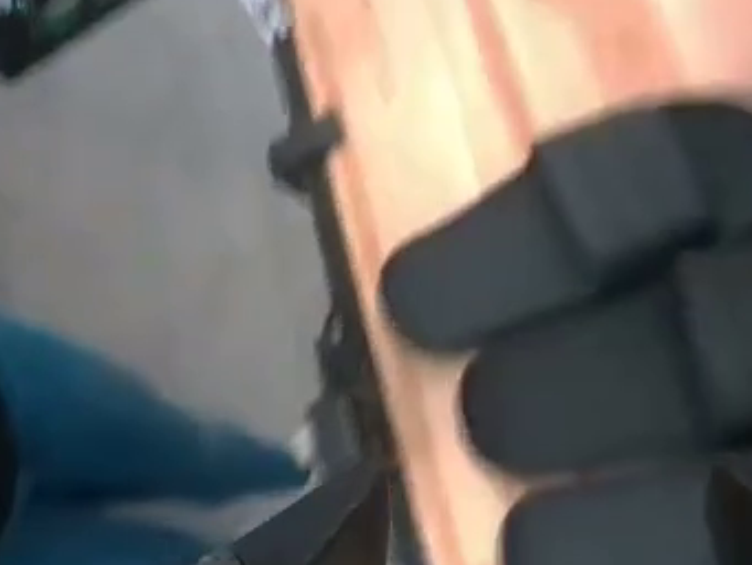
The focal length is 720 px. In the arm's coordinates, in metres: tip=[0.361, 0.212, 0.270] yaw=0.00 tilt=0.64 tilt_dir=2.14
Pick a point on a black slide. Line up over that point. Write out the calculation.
Black slide: pixel (664, 177)
Where the gripper would land: (710, 480)
Gap right in the image ~ -0.010 m
Gap up in the image ~ 0.149 m
Image right, in the arm's axes = (cos(yaw), sin(yaw)) = (cos(0.00), sin(0.00)) = (1.000, 0.000)
Image up, in the arm's axes = (-sin(yaw), cos(yaw)) = (0.000, 1.000)
Move = gap right * image right + gap up * image up = -0.010 * (1.000, 0.000) + 0.149 * (0.000, 1.000) = (-0.010, 0.149) m
New position = tip + move = (0.361, 0.212) + (-0.010, 0.149) = (0.351, 0.361) m
Distance to move = sqrt((-0.010)**2 + 0.149**2) = 0.149 m
Lined up before the move (within 0.02 m)? 0.149 >= 0.02, so no
